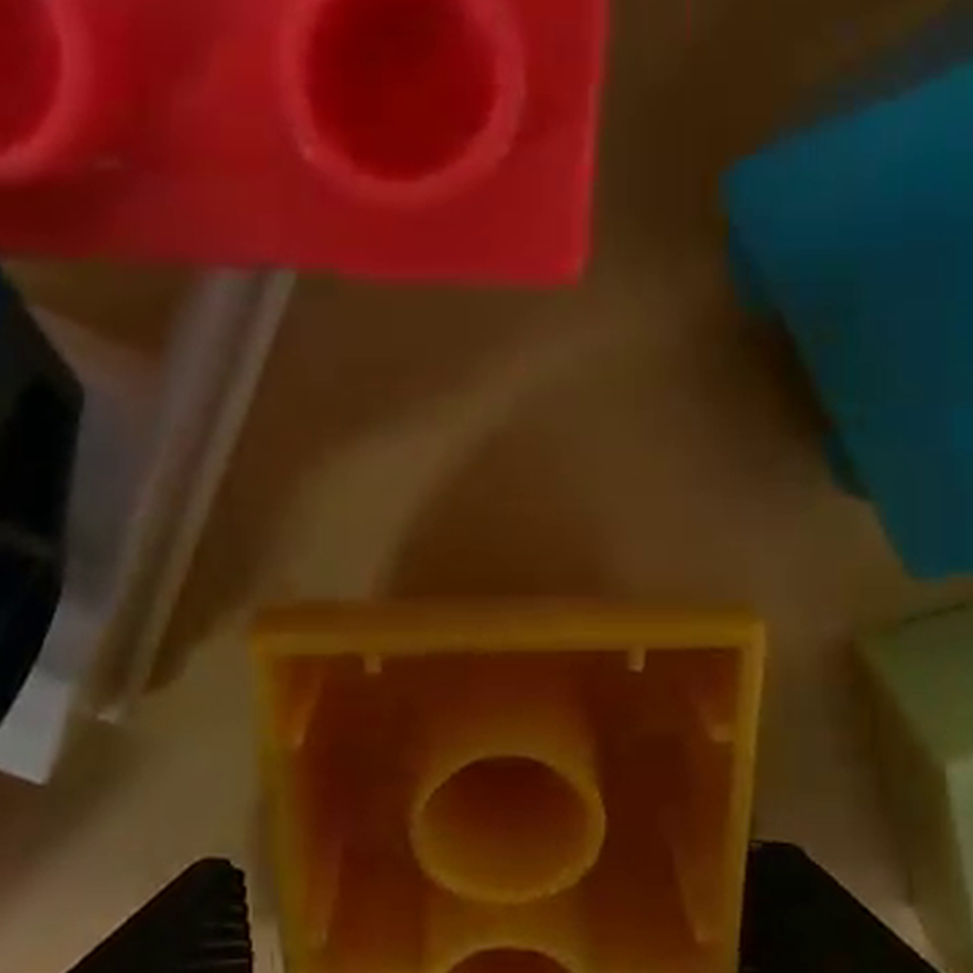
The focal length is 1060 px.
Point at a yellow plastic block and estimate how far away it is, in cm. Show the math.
Location: (508, 781)
Opposite edges: (280, 886), (738, 886)
Span in the image = 738 - 280 = 458 px
True span: about 3.4 cm
Distance = focal length * true span / span in the image = 1060 * 3.4 / 458 = 7.9 cm
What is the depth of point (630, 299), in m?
0.08
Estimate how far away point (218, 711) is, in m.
0.10
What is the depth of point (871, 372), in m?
0.07
